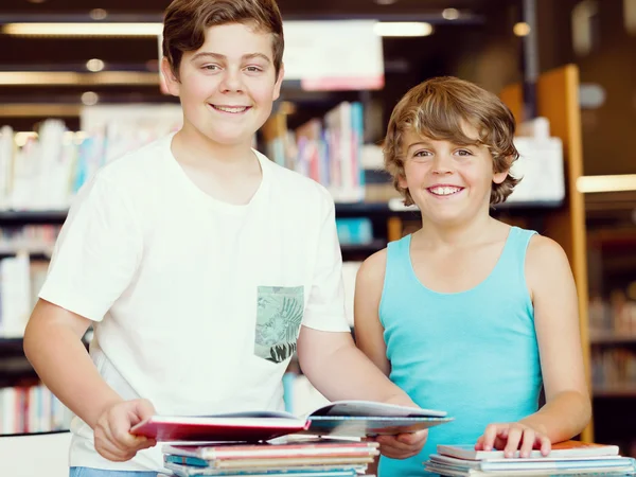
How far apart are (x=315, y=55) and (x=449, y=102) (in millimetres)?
2390

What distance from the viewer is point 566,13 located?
6117 mm

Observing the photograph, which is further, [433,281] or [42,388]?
[42,388]

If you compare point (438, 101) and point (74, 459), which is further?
point (438, 101)

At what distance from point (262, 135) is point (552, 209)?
1242mm

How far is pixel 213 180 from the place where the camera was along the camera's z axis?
4.73ft

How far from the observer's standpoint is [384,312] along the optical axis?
1624 millimetres

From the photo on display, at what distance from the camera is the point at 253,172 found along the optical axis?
1492 mm

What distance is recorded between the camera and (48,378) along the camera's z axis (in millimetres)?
1271

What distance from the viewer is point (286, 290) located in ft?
4.69

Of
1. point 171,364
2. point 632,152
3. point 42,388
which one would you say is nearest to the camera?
point 171,364

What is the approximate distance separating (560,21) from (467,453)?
5482 millimetres

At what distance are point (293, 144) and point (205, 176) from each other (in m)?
2.32

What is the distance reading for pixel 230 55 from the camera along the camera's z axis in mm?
1394

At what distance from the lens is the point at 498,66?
6523 millimetres

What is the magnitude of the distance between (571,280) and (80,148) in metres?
2.34

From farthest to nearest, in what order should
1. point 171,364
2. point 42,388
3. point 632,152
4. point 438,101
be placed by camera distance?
point 632,152 → point 42,388 → point 438,101 → point 171,364

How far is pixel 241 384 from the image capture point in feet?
4.46

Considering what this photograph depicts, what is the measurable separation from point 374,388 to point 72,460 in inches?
18.2

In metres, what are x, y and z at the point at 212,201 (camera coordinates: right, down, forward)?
(-0.16, -0.06, 1.41)

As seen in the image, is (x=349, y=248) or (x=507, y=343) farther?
(x=349, y=248)

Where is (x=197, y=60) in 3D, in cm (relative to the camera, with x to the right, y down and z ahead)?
(-18, -27, 141)

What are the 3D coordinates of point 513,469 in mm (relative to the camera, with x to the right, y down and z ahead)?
(236, 279, 1115)
